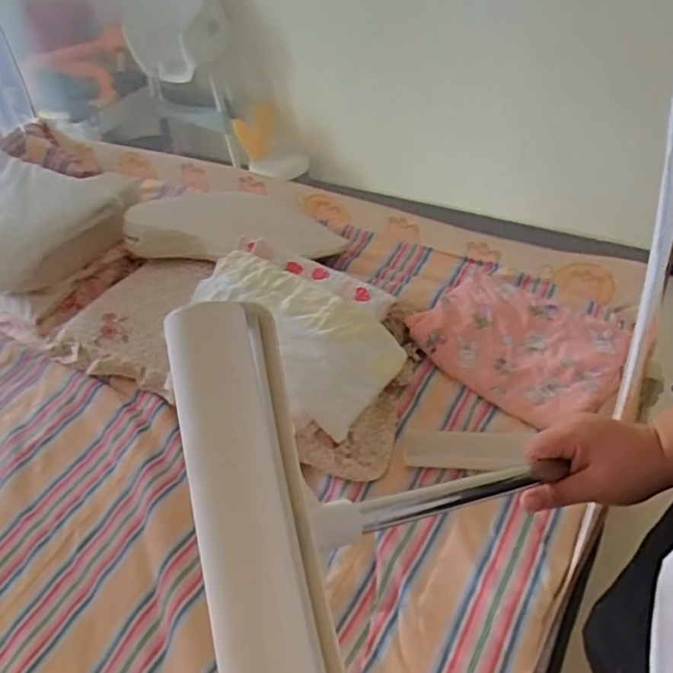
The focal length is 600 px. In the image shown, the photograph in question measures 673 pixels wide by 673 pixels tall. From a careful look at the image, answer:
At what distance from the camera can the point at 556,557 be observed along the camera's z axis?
85.1cm

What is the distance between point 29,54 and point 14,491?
1.824 m

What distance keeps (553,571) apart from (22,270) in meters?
1.098

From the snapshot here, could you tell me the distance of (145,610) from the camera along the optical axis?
85.4 centimetres

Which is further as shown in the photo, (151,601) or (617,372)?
(617,372)

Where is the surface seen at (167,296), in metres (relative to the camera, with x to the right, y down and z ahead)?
(-0.336, -0.080, 1.194)

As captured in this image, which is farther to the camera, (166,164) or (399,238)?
(166,164)

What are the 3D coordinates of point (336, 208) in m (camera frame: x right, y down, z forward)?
(-0.001, -0.317, 1.488)

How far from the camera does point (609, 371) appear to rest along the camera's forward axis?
1.061 meters

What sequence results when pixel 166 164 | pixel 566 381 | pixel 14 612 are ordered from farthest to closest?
1. pixel 166 164
2. pixel 566 381
3. pixel 14 612

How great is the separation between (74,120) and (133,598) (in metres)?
2.220

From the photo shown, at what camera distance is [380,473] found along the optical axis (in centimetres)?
98.8

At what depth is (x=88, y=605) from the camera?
0.863 m

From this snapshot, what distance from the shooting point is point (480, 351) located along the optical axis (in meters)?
1.121

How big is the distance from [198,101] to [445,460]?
2.271 m

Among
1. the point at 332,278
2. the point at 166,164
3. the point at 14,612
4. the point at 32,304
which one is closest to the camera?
the point at 14,612

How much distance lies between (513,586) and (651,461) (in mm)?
441

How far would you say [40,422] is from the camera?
112.7 centimetres

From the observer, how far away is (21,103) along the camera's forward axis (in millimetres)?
2471

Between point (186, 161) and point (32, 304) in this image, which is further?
point (186, 161)

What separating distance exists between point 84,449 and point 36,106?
2.040m

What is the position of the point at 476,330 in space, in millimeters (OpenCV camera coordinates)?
(270, -12, 1151)

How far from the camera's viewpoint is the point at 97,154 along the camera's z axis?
1716 mm
